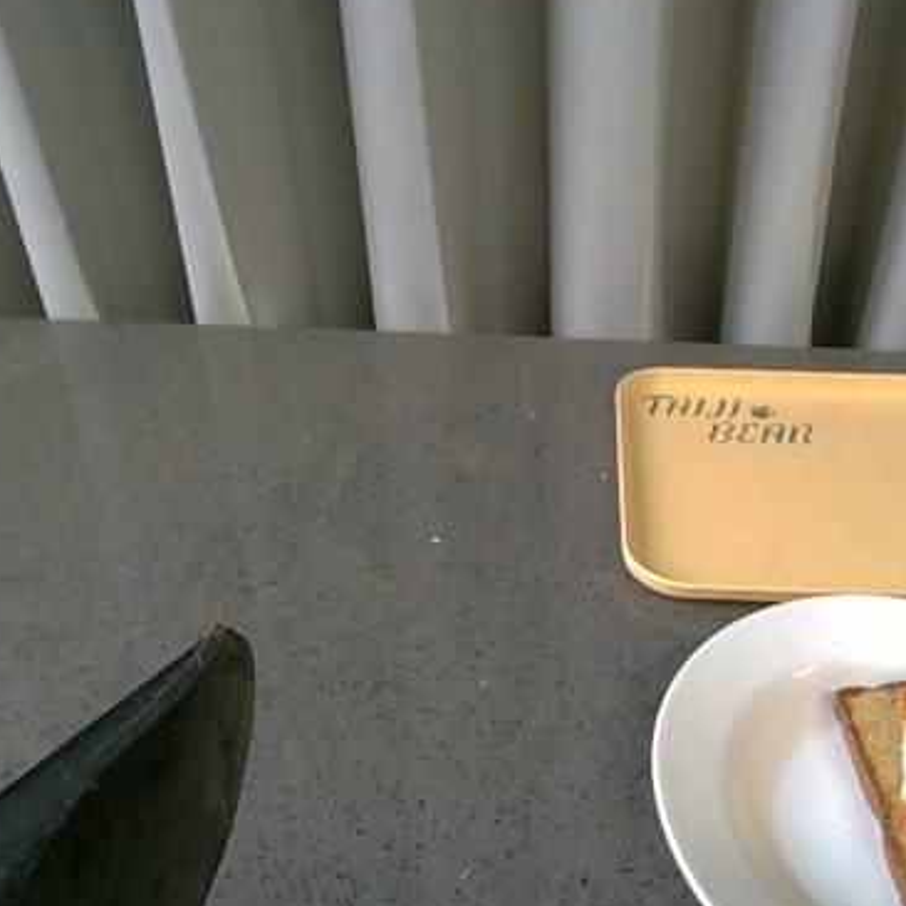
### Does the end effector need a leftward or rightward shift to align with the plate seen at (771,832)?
Right

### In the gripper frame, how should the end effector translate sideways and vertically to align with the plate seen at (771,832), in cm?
Right 7.3 centimeters and down 23.7 centimeters

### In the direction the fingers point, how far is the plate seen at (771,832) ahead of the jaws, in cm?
17.2 centimeters

